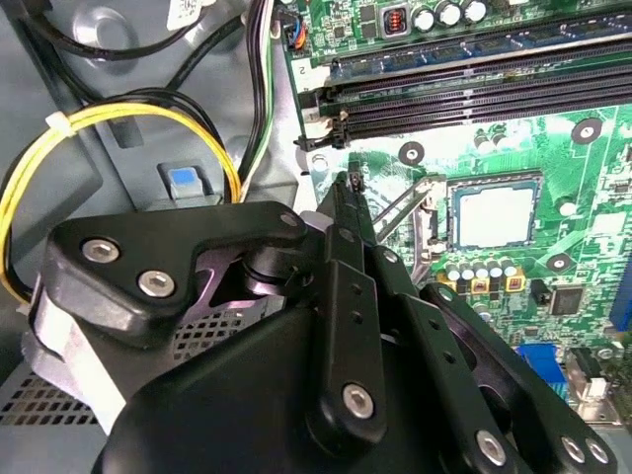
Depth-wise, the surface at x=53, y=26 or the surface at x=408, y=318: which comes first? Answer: The surface at x=408, y=318 is nearer the lens.
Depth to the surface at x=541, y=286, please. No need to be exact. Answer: The surface at x=541, y=286 sits about 22 centimeters away.
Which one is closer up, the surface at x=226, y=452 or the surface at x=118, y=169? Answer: That would be the surface at x=226, y=452.
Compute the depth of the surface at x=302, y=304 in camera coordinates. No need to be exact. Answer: 10 centimeters.
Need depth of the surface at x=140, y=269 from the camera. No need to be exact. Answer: It's roughly 7 centimeters from the lens.
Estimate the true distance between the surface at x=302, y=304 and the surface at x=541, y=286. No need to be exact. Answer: They're about 18 centimeters apart.
